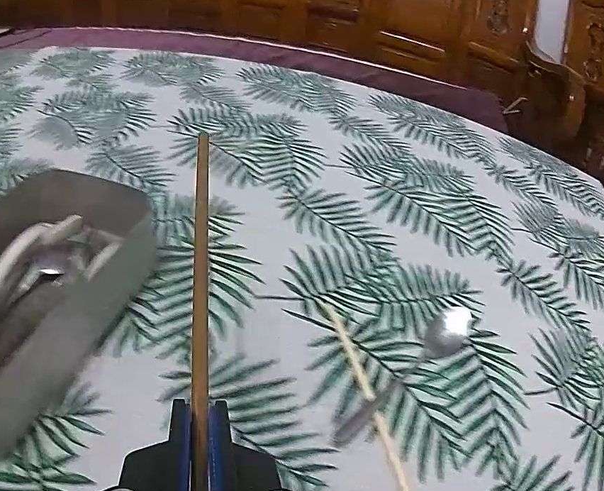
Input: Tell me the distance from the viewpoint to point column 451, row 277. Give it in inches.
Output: 13.9 inches.
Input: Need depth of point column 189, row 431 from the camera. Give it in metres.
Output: 0.095 metres.
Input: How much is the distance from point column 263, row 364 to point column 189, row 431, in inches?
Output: 6.6 inches.
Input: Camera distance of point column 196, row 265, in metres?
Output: 0.157 metres.
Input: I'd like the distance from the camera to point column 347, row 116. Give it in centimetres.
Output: 57.1 centimetres.
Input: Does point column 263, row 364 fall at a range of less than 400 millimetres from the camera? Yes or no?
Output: Yes.
